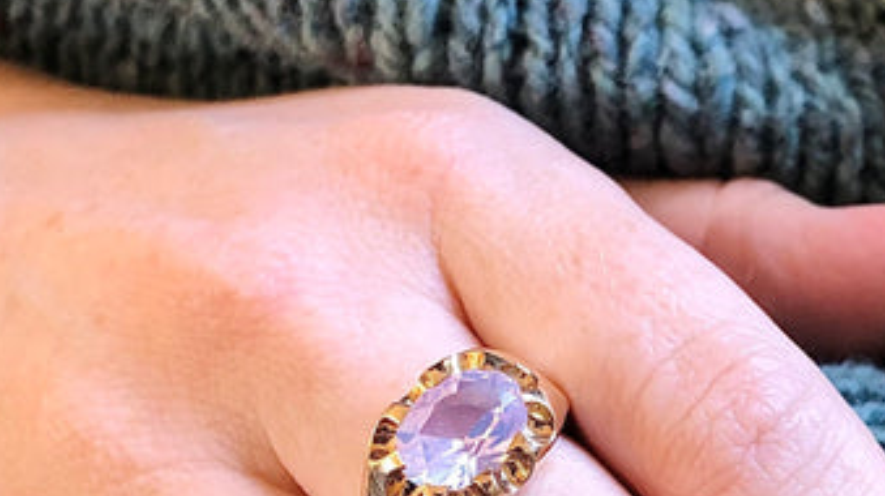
the lavender gemstone located at (460, 429) z distance from camera: 0.23 meters
the ring located at (452, 455) z distance from camera: 0.22 meters
the lavender gemstone located at (460, 429) grip opening: 0.01 meters
